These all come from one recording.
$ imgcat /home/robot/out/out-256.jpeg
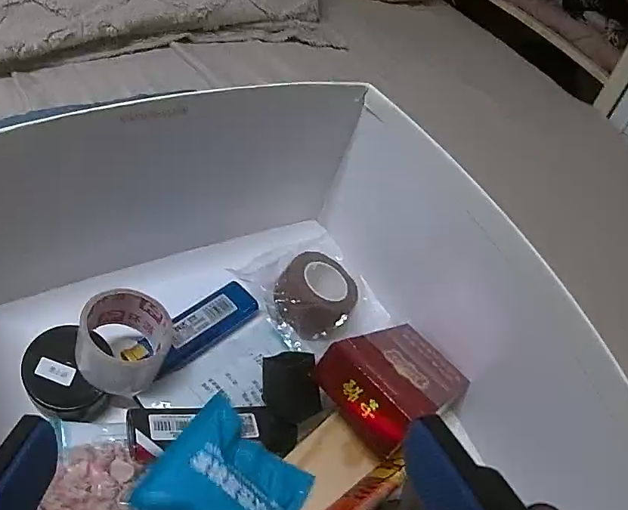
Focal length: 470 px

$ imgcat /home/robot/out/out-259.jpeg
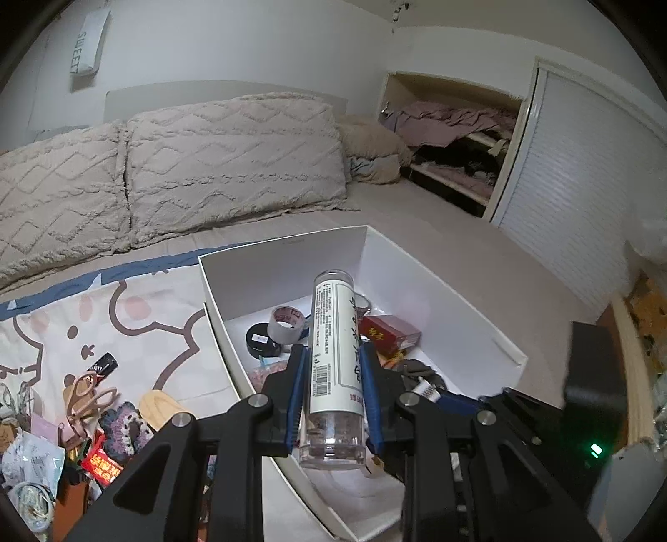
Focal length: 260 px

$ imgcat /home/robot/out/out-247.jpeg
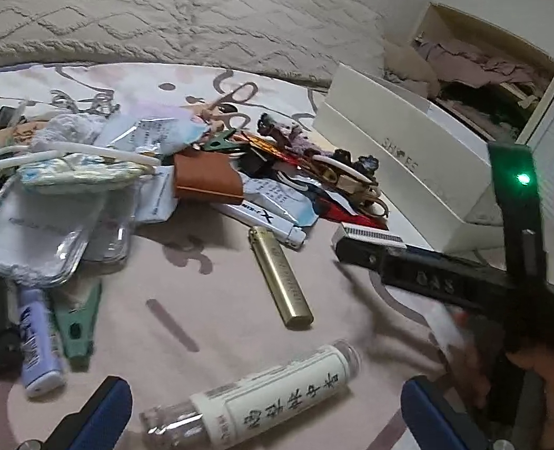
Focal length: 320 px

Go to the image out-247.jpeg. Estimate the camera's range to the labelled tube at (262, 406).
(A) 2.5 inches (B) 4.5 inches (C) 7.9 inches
B

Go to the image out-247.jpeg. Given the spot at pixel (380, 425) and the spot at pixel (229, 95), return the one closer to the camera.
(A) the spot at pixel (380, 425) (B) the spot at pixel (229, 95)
A

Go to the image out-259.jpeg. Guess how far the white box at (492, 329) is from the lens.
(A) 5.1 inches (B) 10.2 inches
B

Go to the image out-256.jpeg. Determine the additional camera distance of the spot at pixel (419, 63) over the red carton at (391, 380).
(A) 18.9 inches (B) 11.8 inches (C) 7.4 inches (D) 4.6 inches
A

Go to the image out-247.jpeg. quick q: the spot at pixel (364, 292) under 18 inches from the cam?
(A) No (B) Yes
B

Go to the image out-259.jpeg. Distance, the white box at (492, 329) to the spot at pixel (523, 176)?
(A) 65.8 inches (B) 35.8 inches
B

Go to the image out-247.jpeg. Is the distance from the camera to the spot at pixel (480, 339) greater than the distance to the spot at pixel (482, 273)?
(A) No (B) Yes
B

